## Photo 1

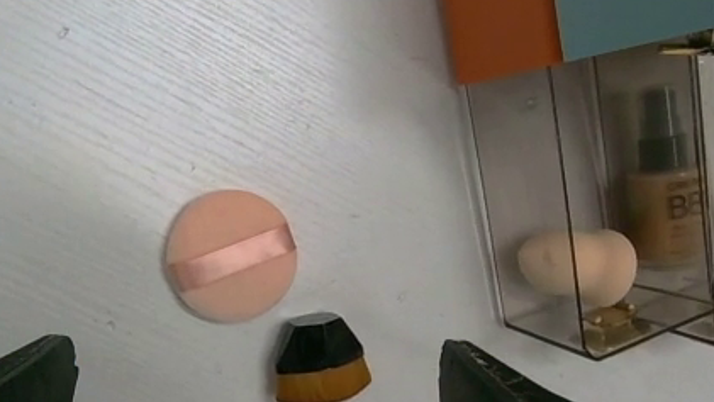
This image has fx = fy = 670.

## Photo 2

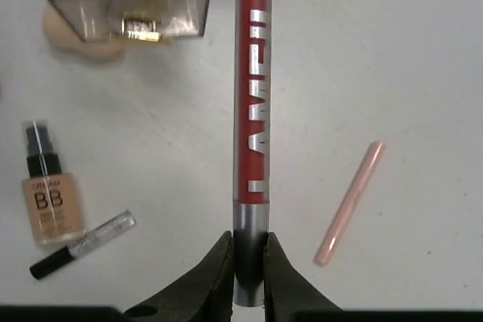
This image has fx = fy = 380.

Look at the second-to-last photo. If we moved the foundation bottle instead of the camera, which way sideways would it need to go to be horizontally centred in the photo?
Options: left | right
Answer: left
